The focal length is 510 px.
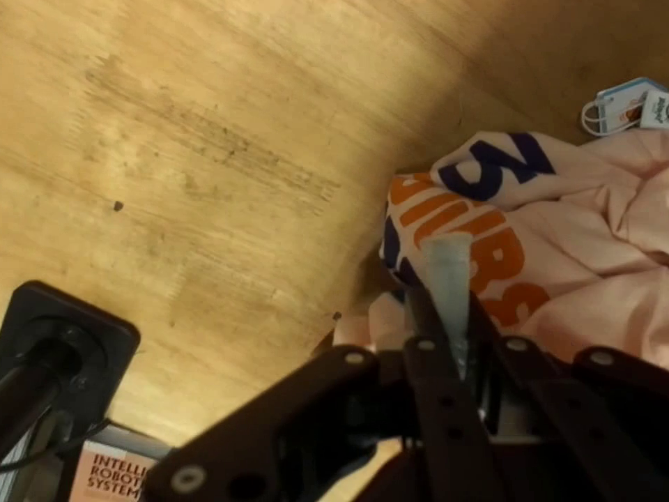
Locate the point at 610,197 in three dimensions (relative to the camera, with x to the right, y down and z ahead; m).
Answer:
(0.125, -0.024, 0.229)

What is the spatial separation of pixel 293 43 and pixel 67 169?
14.2cm

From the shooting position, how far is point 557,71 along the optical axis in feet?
0.821

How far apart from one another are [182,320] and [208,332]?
18 millimetres

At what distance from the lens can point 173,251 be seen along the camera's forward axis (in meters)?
0.301

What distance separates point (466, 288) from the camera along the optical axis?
153 mm

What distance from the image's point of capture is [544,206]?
23.0 cm

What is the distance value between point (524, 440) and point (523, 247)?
141 mm

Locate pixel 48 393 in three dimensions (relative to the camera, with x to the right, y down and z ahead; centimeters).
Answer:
(-16.0, 8.0, 29.2)

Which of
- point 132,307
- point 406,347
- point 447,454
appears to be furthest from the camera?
point 132,307

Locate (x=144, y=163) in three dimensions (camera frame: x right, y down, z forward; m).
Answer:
(-0.103, -0.047, 0.281)

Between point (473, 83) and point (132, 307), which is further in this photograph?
point (132, 307)

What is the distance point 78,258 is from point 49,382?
0.236 ft

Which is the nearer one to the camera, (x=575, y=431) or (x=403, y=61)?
(x=575, y=431)

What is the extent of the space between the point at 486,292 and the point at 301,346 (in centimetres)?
13.7

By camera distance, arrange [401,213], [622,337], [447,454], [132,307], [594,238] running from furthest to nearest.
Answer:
[132,307]
[401,213]
[594,238]
[622,337]
[447,454]

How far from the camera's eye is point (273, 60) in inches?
10.07

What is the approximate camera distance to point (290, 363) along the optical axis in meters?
0.328

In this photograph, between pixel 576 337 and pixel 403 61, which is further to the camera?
pixel 403 61

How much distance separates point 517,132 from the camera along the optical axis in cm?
25.5

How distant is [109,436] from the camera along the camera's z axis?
32.15 inches

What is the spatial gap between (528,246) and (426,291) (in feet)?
0.282

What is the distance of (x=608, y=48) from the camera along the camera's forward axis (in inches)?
9.64
